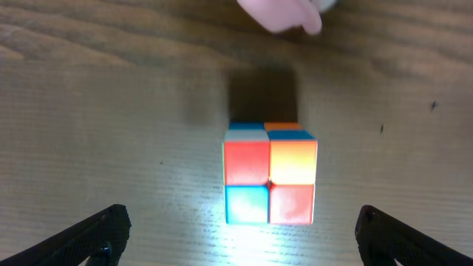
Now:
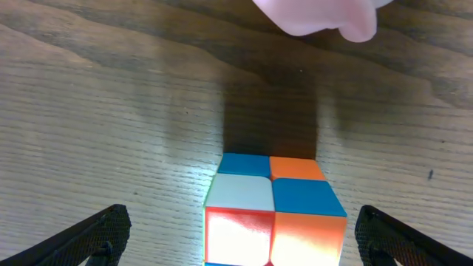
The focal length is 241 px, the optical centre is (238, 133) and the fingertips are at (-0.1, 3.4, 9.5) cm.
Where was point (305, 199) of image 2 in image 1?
[290, 136]
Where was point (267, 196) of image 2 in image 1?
[264, 136]
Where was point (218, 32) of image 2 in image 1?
[221, 36]
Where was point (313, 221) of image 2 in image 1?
[295, 145]
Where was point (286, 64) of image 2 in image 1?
[271, 55]
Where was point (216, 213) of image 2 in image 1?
[231, 146]
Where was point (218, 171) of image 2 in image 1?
[228, 130]
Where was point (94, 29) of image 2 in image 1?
[132, 39]
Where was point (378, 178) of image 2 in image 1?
[344, 134]
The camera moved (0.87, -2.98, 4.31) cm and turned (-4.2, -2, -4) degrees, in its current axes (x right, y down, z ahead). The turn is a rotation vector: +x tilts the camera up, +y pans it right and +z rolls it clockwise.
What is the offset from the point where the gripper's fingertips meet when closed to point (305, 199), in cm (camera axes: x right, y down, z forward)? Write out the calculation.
In image 1: (290, 136)
Lens distortion: small
With the camera's turn undone = (290, 136) rotated by (4.2, 2, 4) degrees = (299, 122)
Parallax in y = 122 - 199 = -77 px
Pixels from centre = 122 - 133 = -11 px
Depth = (focal length × move down - pixels from centre × move ahead) / parallax = (241 × (-2.98) - (-11) × 4.31) / (-77) = (-718.18 - (-47.41)) / (-77) = -670.77 / (-77) = 8.7 cm
Right of the camera = (x - centre x) × depth / focal length = (305 - 238) × 8.7 / 241 = 2.4 cm
Down from the camera = (y - centre y) × depth / focal length = (199 - 133) × 8.7 / 241 = 2.4 cm
Offset = (right, down, depth) - fingertips = (2.4, 2.4, 8.7) - (-0.1, 3.4, 9.5) = (2.5, -1.0, -0.8) cm
Between the fingers? maybe
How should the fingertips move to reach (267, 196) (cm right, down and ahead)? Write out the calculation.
In image 1: (264, 136)
Lens distortion: small
With the camera's turn undone = (264, 136) rotated by (4.2, 2, 4) degrees = (273, 120)
Parallax in y = 120 - 196 = -76 px
Pixels from centre = 120 - 133 = -13 px
Depth = (focal length × move down - pixels from centre × move ahead) / parallax = (241 × (-2.98) - (-13) × 4.31) / (-76) = (-718.18 - (-56.03)) / (-76) = -662.15 / (-76) = 8.7 cm
Right of the camera = (x - centre x) × depth / focal length = (267 - 238) × 8.7 / 241 = 1.0 cm
Down from the camera = (y - centre y) × depth / focal length = (196 - 133) × 8.7 / 241 = 2.3 cm
Offset = (right, down, depth) - fingertips = (1.0, 2.3, 8.7) - (-0.1, 3.4, 9.5) = (1.1, -1.1, -0.8) cm
Between the fingers? maybe
